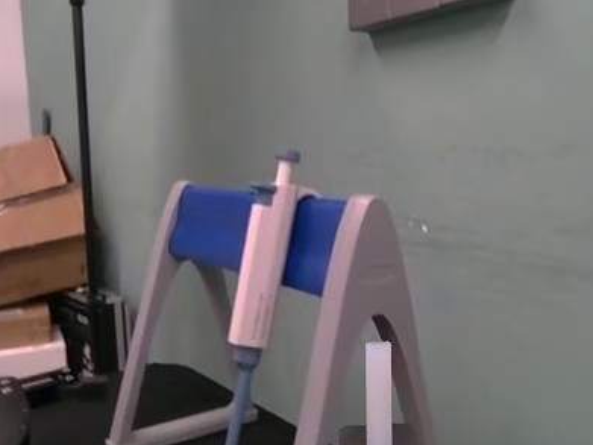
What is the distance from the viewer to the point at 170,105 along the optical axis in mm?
1436

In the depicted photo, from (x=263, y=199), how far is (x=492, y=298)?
17.26 inches

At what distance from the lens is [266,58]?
1.108m

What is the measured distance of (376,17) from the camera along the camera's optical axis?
0.828 metres

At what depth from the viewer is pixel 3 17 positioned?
2379 millimetres

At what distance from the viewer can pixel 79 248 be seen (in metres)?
1.804

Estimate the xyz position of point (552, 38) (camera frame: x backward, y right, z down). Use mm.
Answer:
(-660, 292, -210)

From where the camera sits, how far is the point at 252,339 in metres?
0.428

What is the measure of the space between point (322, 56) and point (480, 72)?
315 millimetres

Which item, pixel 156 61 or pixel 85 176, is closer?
pixel 85 176

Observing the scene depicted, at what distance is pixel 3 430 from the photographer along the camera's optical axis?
15.43 inches

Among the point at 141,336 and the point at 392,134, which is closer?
the point at 141,336

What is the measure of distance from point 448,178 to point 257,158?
18.31 inches

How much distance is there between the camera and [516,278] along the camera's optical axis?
0.723 metres

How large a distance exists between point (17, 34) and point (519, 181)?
7.499ft

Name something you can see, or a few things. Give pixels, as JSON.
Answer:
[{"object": "rod", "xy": [378, 407]}]

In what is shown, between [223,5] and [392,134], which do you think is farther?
[223,5]

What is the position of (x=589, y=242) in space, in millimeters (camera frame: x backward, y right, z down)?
(-645, 328, 22)
